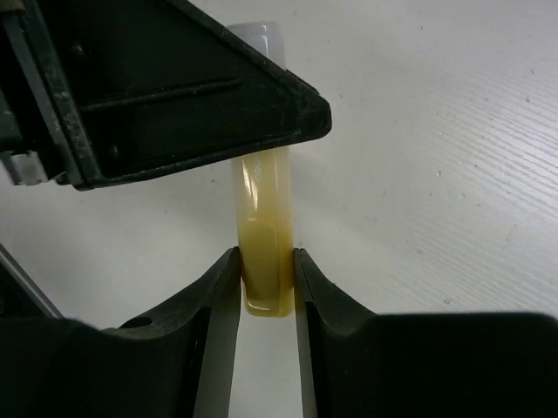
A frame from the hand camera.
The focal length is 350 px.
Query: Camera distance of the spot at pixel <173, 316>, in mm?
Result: 77 mm.
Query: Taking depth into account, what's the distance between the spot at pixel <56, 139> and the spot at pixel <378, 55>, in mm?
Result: 213 mm.
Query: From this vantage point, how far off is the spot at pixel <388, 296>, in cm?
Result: 23.2 cm.
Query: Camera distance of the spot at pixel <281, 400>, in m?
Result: 0.261 m.
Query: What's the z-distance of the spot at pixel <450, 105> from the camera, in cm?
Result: 21.9 cm.
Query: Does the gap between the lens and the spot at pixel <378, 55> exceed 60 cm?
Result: No.
